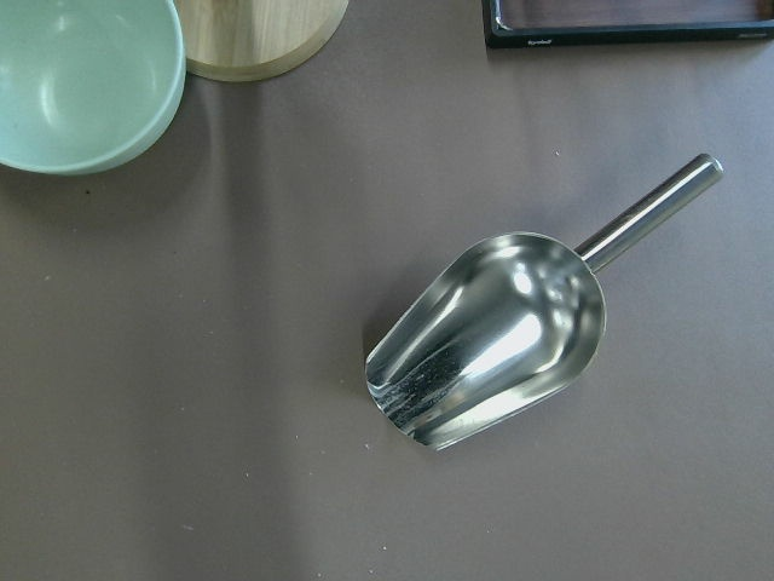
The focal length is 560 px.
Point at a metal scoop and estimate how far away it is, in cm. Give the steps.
Pixel: (506, 327)
Opposite edges: (500, 236), (600, 337)
Span in pixels = √((600 − 500)² + (337 − 236)²) = 142 px
Actual span ≈ 8.3 cm
Depth = focal length × actual span / span in pixels = 560 × 8.3 / 142 = 32.7 cm
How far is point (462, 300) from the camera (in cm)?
33.5
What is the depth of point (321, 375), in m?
0.35
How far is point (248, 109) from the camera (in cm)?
35.9
